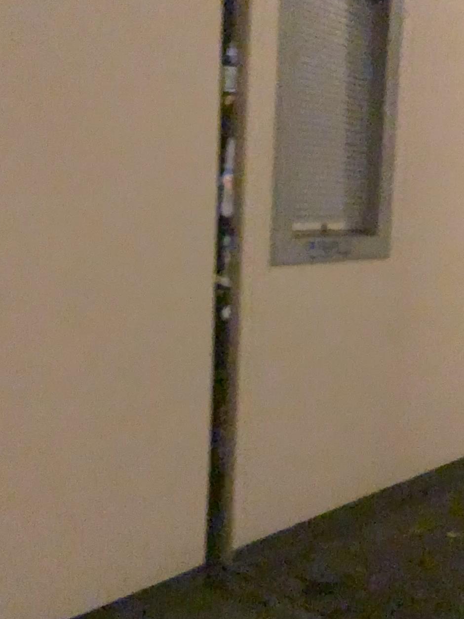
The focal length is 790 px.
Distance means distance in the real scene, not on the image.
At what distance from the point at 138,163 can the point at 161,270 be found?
0.43 meters

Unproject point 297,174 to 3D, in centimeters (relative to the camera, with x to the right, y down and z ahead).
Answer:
(32, -65, 378)

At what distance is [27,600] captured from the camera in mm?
2747

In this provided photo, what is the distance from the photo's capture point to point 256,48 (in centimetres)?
338

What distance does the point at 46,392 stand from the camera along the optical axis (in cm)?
269

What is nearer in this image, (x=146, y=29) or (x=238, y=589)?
(x=146, y=29)

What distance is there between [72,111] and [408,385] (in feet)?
9.94

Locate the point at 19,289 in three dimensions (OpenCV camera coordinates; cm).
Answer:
(-68, -7, 257)

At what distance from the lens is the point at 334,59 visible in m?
3.95

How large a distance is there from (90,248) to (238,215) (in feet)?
2.72

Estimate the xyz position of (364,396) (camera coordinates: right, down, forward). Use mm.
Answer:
(750, 493, 4491)

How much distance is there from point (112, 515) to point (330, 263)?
173 cm

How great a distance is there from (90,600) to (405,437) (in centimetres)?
255

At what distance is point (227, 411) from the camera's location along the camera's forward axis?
3507mm

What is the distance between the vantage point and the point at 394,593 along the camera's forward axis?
3431 millimetres

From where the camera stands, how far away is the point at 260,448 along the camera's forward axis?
374 cm

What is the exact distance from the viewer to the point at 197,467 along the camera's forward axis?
11.3 feet

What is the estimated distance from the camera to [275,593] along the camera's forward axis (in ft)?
11.1

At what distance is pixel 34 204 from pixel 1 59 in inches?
17.8
